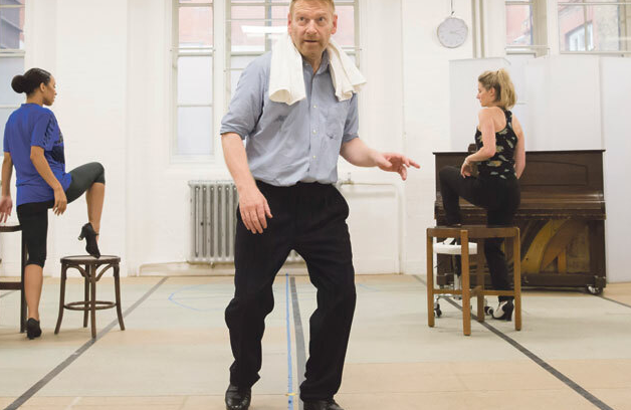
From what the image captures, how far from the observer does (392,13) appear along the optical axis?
687 centimetres

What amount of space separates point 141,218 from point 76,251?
2.24 ft

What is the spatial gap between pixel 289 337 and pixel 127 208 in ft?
11.4

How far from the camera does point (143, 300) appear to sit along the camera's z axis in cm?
510

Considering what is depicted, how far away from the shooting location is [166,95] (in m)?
6.84

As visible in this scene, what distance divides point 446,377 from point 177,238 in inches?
176

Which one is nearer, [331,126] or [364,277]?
[331,126]

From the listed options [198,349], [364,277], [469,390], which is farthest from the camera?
[364,277]

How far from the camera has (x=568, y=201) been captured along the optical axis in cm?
503

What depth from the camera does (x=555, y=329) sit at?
383cm

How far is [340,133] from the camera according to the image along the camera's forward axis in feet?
7.32

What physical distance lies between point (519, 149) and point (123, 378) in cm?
262

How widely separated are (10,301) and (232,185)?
2.37 m

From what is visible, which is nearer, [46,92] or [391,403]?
[391,403]

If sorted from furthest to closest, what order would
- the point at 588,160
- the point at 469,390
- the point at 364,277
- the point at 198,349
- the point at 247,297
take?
1. the point at 364,277
2. the point at 588,160
3. the point at 198,349
4. the point at 469,390
5. the point at 247,297

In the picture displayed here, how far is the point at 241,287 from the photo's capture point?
2.15 metres

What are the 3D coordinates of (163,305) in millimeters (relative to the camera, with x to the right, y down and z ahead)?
(-1101, 730, 4853)

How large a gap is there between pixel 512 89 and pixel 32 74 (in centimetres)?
275

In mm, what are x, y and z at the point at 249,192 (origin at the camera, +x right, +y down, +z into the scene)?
(-200, -38, 2036)

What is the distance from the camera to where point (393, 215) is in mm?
6725

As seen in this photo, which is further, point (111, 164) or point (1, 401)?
point (111, 164)

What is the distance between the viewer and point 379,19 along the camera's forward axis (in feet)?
22.7

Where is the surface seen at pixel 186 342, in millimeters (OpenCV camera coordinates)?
(-688, 731, 3575)
